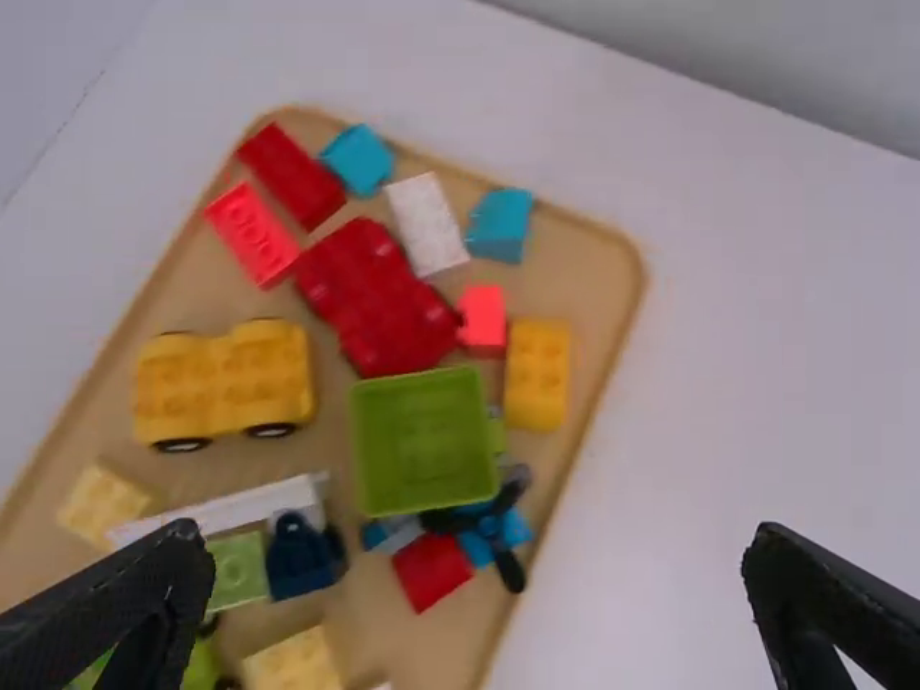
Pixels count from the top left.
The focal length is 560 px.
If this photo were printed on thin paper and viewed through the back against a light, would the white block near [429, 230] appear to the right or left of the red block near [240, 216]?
left
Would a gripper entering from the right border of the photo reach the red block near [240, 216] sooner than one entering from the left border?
no
